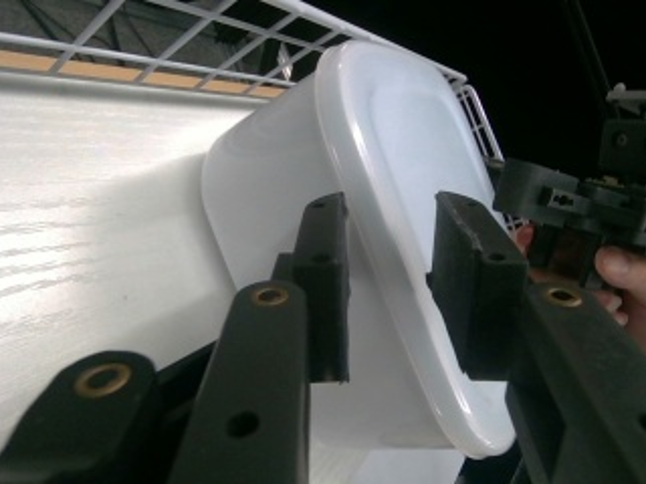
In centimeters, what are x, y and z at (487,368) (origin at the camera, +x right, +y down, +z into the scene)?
(3.3, 2.5, 8.5)

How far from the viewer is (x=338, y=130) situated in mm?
164

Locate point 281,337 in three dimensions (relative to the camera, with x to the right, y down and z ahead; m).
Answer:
(-0.006, 0.014, 0.063)

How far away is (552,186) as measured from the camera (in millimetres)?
188

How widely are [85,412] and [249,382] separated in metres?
0.018

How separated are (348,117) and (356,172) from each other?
0.021 meters

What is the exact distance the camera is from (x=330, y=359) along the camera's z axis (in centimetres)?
8.7

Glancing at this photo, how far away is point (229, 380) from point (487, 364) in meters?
0.054

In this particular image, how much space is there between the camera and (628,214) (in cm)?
19.6

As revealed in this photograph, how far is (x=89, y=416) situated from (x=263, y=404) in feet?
0.063

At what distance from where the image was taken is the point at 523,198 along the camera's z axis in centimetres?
18.1

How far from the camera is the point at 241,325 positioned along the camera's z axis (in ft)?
0.217

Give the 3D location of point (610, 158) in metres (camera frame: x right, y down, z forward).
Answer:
(0.175, -0.051, 0.250)

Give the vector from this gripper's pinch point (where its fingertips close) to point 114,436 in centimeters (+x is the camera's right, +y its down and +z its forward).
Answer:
(-3.7, 2.6, -5.8)

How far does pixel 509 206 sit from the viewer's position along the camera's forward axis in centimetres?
18.4

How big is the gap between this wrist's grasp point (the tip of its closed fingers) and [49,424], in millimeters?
76

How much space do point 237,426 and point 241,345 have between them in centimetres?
1.2

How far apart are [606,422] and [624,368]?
0.011 metres

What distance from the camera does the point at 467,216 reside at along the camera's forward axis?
9.5cm

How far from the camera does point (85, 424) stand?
0.051 meters
